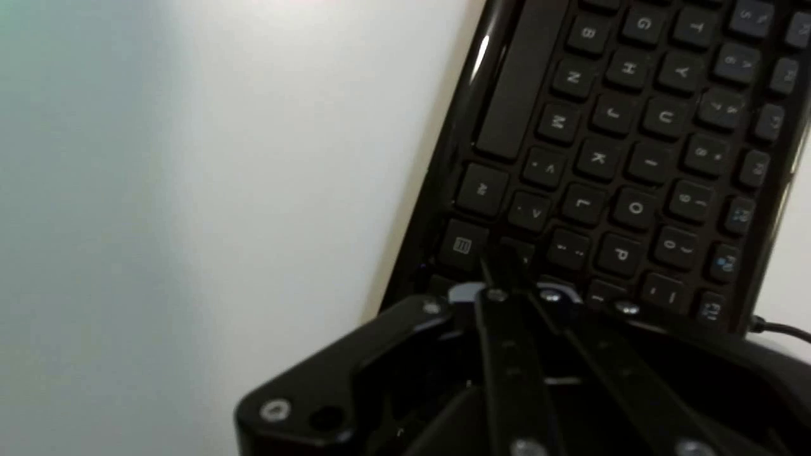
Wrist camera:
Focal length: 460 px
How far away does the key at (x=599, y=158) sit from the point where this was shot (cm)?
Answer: About 18.2 centimeters from the camera.
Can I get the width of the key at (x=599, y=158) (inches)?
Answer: 0.6 inches, roughly.
